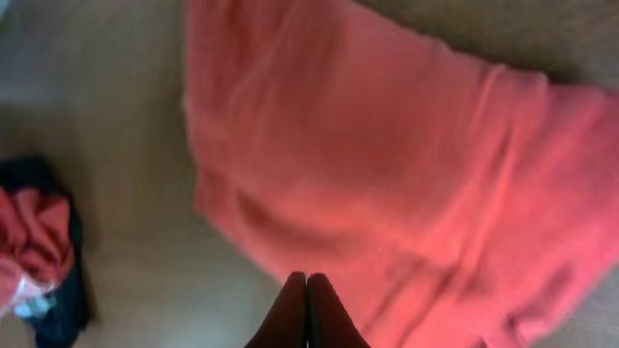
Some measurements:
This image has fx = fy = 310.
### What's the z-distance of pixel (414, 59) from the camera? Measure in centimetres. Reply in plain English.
About 18 cm from the camera.

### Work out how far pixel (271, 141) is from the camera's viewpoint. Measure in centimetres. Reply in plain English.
Its depth is about 24 cm.

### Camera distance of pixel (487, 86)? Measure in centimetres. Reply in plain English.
Maybe 15 cm.

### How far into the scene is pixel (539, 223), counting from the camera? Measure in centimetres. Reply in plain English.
The depth is 15 cm.

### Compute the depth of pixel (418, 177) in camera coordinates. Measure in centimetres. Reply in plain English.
18 cm or so.

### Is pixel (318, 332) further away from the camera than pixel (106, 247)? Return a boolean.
false

